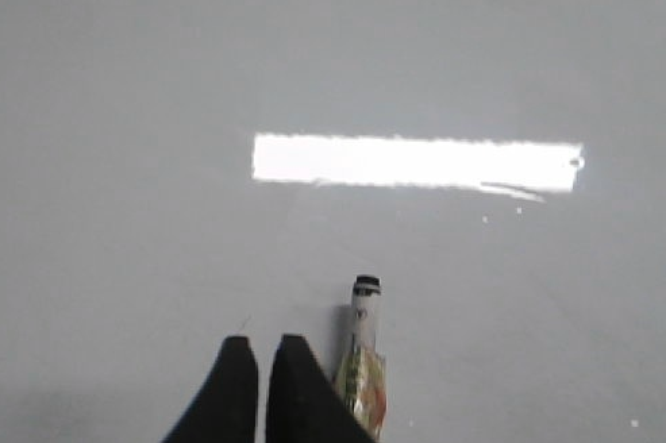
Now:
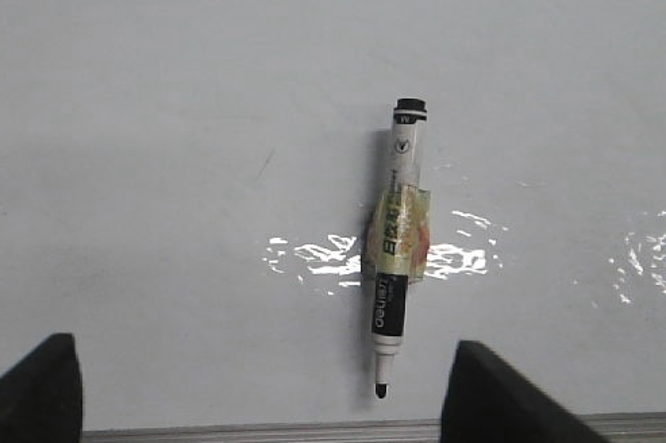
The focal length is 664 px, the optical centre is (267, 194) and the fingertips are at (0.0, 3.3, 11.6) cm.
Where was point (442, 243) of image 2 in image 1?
[397, 408]
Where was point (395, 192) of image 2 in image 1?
[354, 353]
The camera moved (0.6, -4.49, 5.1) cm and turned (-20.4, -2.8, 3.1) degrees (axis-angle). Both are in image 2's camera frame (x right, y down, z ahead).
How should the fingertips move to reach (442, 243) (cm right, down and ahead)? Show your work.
Match in image 1: (397, 408)
Lens distortion: small
With the camera's turn undone = (397, 408) rotated by (20.4, 2.8, -3.1) degrees = (429, 158)
Parallax in y = 158 - 243 = -85 px
Pixels from centre = 158 - 194 = -36 px
Depth = (focal length · move down - pixels from centre · move ahead) / parallax = (664 · (-4.49) - (-36) · 5.1) / (-85) = (-2981.36 - (-183.6)) / (-85) = -2797.76 / (-85) = 32.9 cm
Right of the camera = (x - centre x) · depth / focal length = (442 - 267) · 32.9 / 664 = 8.7 cm
Down from the camera = (y - centre y) · depth / focal length = (243 - 194) · 32.9 / 664 = 2.4 cm
From the fingertips = (right, down, depth) - fingertips = (8.7, 2.4, 32.9) - (0.0, 3.3, 11.6) = (8.7, -0.9, 21.3) cm
Between the fingers? no
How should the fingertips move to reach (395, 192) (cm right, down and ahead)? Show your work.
Match in image 1: (354, 353)
Lens distortion: small
With the camera's turn undone = (354, 353) rotated by (20.4, 2.8, -3.1) degrees = (388, 108)
Parallax in y = 108 - 192 = -84 px
Pixels from centre = 108 - 194 = -86 px
Depth = (focal length · move down - pixels from centre · move ahead) / parallax = (664 · (-4.49) - (-86) · 5.1) / (-84) = (-2981.36 - (-438.6)) / (-84) = -2542.76 / (-84) = 30.3 cm
Right of the camera = (x - centre x) · depth / focal length = (395 - 267) · 30.3 / 664 = 5.8 cm
Down from the camera = (y - centre y) · depth / focal length = (192 - 194) · 30.3 / 664 = -0.1 cm
From the fingertips = (right, down, depth) - fingertips = (5.8, -0.1, 30.3) - (0.0, 3.3, 11.6) = (5.8, -3.4, 18.7) cm
Between the fingers? no
